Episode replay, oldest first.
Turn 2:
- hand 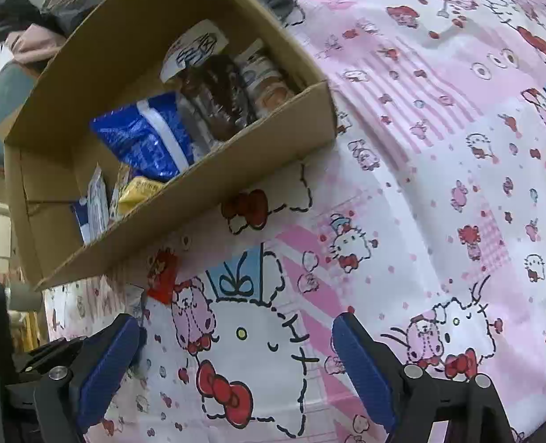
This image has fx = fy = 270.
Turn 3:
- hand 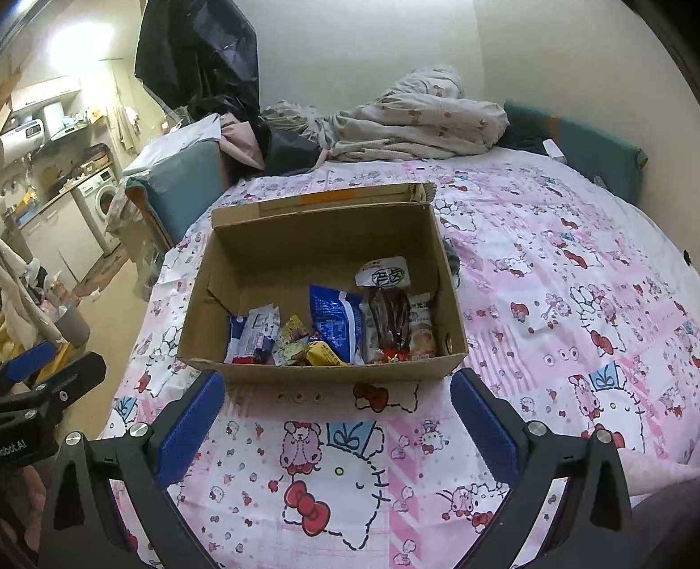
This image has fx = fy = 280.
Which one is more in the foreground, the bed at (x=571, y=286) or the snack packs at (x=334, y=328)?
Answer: the snack packs
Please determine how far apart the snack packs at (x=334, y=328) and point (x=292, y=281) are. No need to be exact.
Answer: 13 cm
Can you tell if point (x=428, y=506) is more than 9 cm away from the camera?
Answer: yes
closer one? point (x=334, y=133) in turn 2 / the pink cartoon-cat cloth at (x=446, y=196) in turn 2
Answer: the pink cartoon-cat cloth at (x=446, y=196) in turn 2
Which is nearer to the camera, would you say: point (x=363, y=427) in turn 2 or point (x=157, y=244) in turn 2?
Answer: point (x=363, y=427) in turn 2
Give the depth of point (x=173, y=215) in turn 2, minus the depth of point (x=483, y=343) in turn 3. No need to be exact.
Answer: -13 cm
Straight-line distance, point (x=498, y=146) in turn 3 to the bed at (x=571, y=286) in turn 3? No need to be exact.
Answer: 100 cm
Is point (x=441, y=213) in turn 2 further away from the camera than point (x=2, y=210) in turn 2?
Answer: no
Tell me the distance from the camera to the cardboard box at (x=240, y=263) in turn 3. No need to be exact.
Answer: 39 cm
